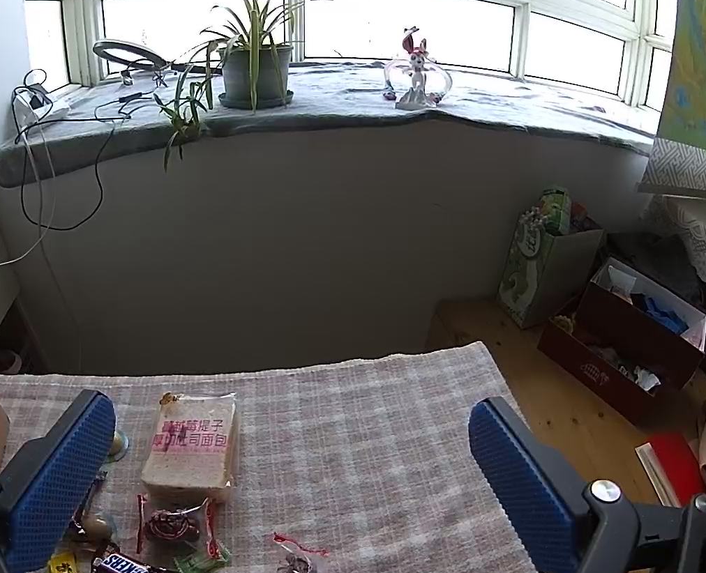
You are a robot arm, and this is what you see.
How much distance separates the camera from the surface at (508, 264)? Measure in centimeters.
=> 96.2
How much distance separates the camera from the surface at (245, 516)? Measure in centimeters.
=> 34.0
How much distance separates the camera from the surface at (483, 539)? Measure in centimeters.
=> 33.2
How much distance separates the camera from the surface at (485, 355)? Measure in centimeters.
=> 53.0
How much distance separates the camera from the surface at (311, 72)? Measure in centimeters.
=> 109.9
How much distance separates the camera from the surface at (8, 22)? Measure in centimeters.
=> 57.2
Please verify whether the lens is less than 100 cm from the surface at (391, 106).
=> yes
how far between the surface at (483, 539) and the surface at (311, 72)
Measure in centimeters.
=> 115.1
